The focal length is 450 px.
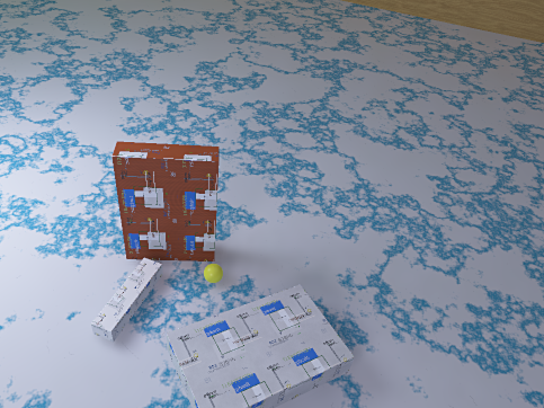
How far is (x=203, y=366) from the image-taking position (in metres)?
0.768

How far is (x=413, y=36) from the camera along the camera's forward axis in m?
2.411

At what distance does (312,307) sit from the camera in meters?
0.898

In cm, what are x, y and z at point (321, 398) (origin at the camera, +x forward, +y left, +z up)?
(80.8, -9.0, -35.3)

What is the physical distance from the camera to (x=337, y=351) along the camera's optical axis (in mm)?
827

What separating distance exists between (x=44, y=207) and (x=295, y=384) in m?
0.760

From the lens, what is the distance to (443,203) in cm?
131.4

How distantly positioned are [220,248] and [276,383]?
391 mm

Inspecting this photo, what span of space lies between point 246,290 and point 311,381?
0.260 metres

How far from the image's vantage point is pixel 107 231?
3.503ft

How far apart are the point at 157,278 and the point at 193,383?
0.933ft

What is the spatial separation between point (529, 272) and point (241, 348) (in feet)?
2.523

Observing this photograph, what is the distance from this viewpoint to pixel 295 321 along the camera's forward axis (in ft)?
2.840

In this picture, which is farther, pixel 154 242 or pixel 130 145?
pixel 154 242

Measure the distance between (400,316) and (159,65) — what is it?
1.359 metres

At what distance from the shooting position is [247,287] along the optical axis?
98.6 centimetres

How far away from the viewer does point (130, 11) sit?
225.1cm

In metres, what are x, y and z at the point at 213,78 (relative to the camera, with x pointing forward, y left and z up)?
(1.777, 0.230, 0.488)

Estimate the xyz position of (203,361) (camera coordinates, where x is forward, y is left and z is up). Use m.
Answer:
(0.776, 0.121, -0.276)
